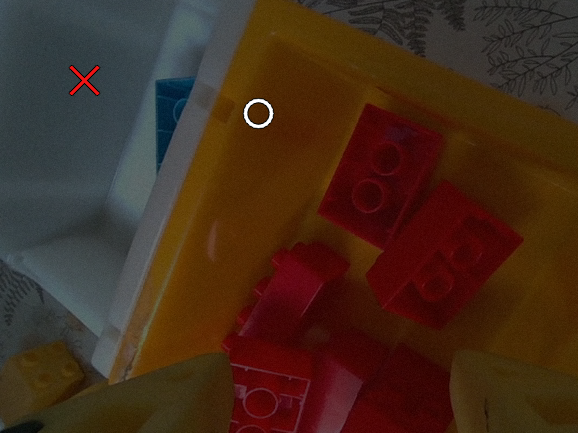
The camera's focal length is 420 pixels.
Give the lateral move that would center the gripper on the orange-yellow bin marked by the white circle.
left 1.0 inches
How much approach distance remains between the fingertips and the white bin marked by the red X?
5.4 inches
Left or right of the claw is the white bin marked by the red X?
left
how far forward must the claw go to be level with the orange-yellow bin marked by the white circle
2.3 inches
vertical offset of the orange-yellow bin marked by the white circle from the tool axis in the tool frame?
up 1.7 inches
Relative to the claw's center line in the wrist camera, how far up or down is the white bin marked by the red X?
up 1.7 inches
